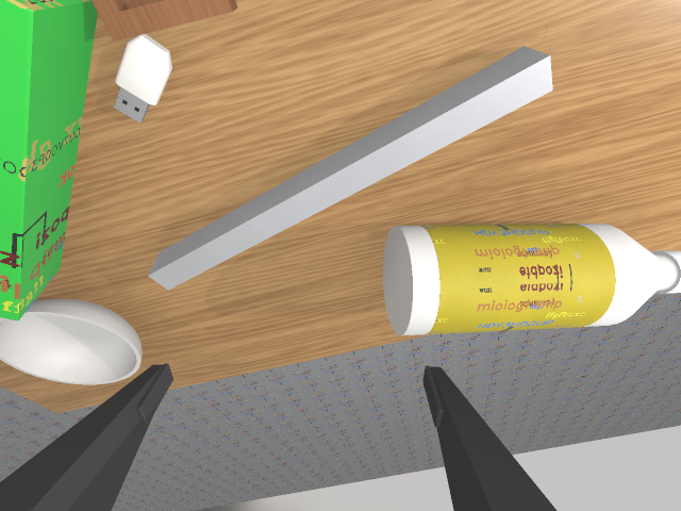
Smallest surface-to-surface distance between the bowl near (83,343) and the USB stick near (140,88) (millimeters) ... 139
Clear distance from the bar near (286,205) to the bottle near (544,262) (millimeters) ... 35
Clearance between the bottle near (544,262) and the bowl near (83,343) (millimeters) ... 187
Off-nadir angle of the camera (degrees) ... 42
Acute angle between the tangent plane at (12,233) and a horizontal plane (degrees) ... 0
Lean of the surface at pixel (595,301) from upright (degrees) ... 71
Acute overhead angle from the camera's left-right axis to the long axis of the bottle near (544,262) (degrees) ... 3
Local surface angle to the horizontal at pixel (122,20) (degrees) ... 0
